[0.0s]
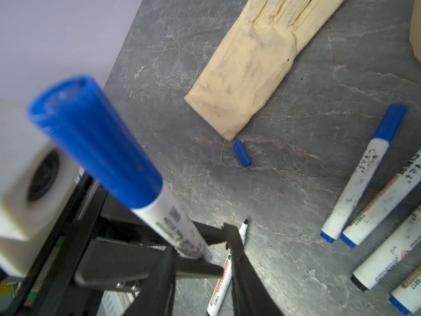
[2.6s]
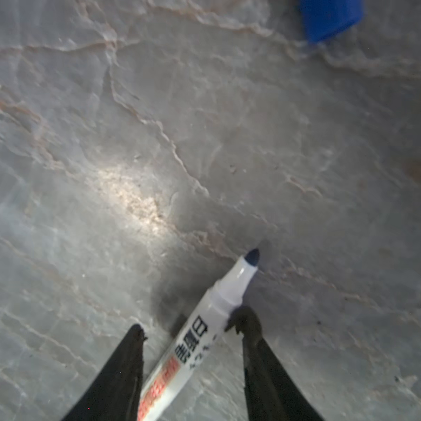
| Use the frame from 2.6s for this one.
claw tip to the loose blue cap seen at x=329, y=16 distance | 4.2 in |
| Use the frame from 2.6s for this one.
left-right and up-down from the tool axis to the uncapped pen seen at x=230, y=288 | right: 0.6 in; up: 0.7 in |
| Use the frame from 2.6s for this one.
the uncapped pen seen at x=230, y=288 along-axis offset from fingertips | 0.2 in |
